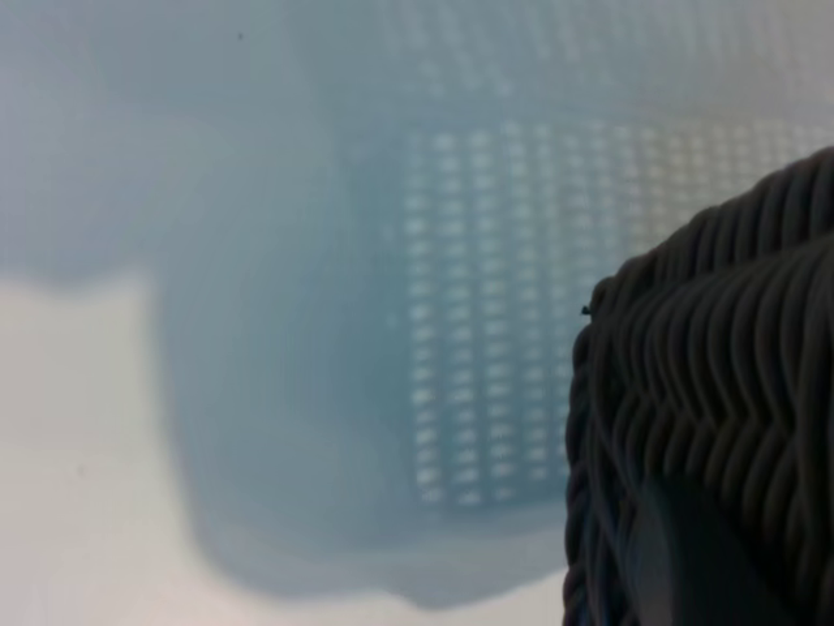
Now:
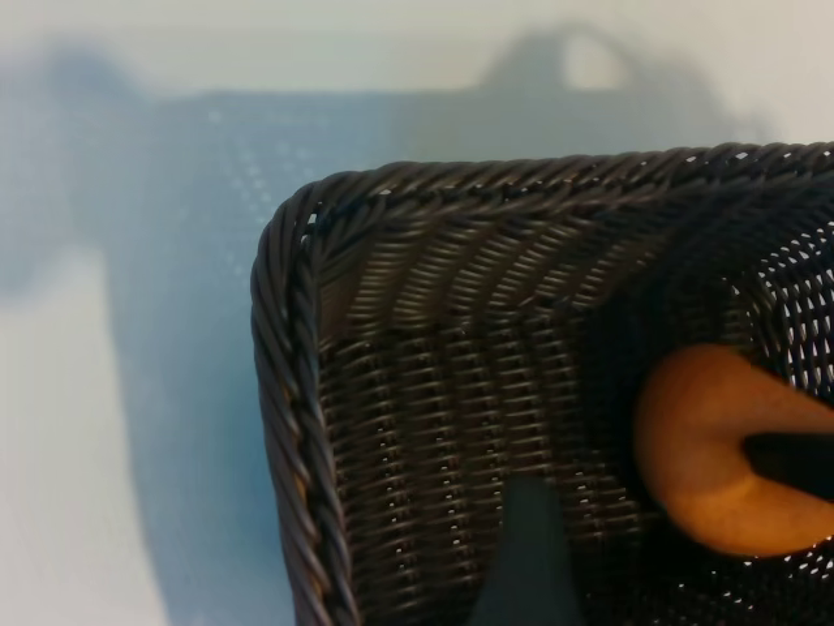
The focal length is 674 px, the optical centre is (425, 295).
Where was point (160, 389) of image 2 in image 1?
[435, 254]
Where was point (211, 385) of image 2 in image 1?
[486, 265]
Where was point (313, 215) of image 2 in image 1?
moved
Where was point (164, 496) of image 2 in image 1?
[412, 380]
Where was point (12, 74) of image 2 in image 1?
out of view
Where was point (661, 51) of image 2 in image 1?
out of view
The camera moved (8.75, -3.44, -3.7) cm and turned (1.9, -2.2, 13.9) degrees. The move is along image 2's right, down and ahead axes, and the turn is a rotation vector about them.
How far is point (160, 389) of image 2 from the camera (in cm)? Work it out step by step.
Match in image 1: (435, 254)
Lens distortion: small
Without the rotation = (435, 254) rotated by (-1.9, 2.2, -13.9) degrees = (453, 272)
Shift in x = 453 - 160 = 293 px
Pixels from centre = 453 - 425 = 28 px
Depth = (focal length · move right - pixels from centre · move ahead) / shift = (674 · 8.75 - 28 · (-3.7)) / 293 = (5897.5 - (-103.6)) / 293 = 6001.1 / 293 = 20.5 cm
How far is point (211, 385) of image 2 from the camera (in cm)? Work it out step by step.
Match in image 1: (486, 265)
Lens distortion: small
Without the rotation = (486, 265) rotated by (-1.9, 2.2, -13.9) degrees = (506, 270)
Shift in x = 506 - 211 = 295 px
Pixels from centre = 506 - 425 = 81 px
Depth = (focal length · move right - pixels from centre · move ahead) / shift = (674 · 8.75 - 81 · (-3.7)) / 295 = (5897.5 - (-299.7)) / 295 = 6197.2 / 295 = 21.0 cm
